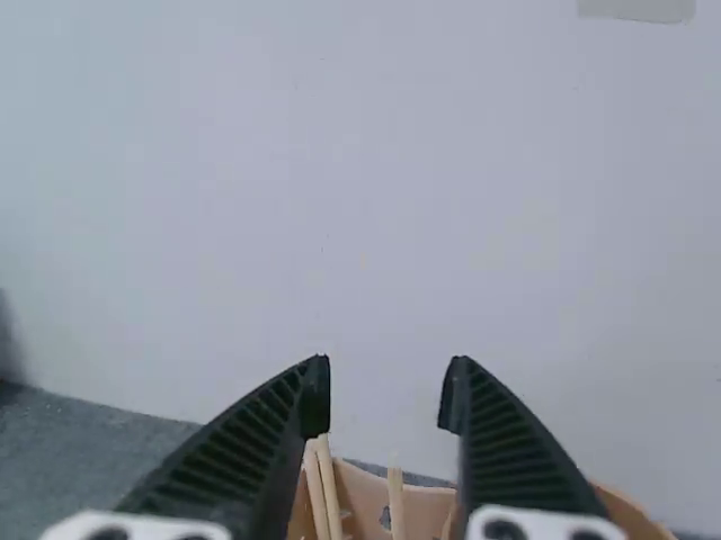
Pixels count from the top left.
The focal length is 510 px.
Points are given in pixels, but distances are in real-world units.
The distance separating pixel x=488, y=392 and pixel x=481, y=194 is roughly 21.3 cm.
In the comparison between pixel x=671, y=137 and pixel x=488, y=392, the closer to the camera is pixel x=488, y=392.
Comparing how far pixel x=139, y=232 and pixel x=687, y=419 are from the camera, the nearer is pixel x=687, y=419.
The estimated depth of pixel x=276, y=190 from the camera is 33.9 cm.
